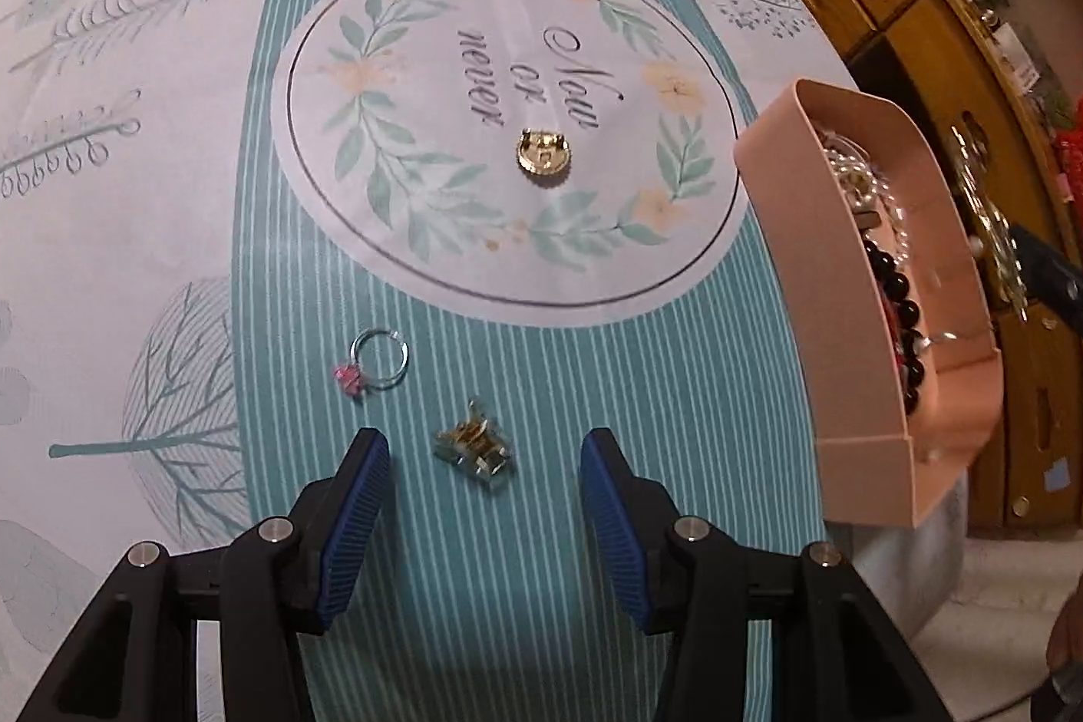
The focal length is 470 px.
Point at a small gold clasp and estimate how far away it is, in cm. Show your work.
Position in the image: (474, 447)
Edges: (456, 467), (497, 427)
Size in pixels = sqrt((497 - 456)**2 + (467 - 427)**2) = 57 px
Real size ~ 1.7 cm
Depth = focal length * real size / size in pixels = 470 * 1.7 / 57 = 14.0 cm
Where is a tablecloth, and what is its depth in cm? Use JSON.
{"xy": [116, 212], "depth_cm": 13.6}
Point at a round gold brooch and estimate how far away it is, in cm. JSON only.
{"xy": [543, 156], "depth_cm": 16.2}
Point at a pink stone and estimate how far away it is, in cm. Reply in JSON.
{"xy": [377, 361], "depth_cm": 13.9}
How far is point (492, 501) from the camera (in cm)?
13.4
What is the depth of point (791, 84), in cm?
14.1
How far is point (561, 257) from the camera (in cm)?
15.7
